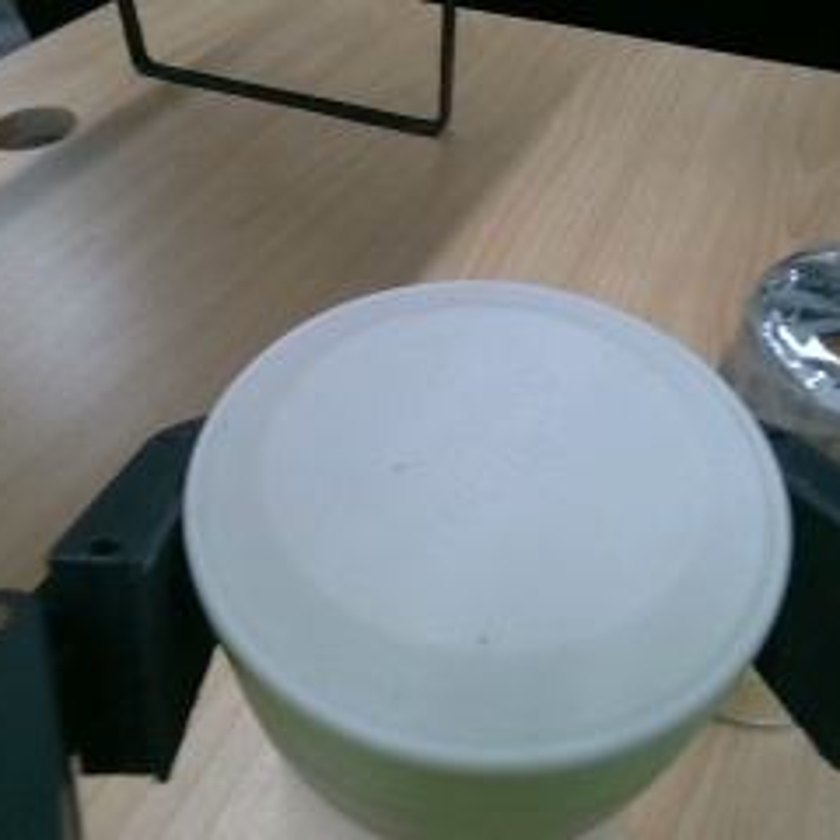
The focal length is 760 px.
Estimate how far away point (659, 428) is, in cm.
8.4
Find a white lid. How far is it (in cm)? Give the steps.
Pixel: (484, 498)
Endpoints: (187, 523), (785, 523)
Size in pixels = 785 − 187 = 598 px
Real size ≈ 6.0 cm
Depth = focal length × real size ÷ size in pixels = 760 × 6.0 ÷ 598 = 7.6 cm
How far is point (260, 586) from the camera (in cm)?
7.2
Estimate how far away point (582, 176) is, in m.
0.497
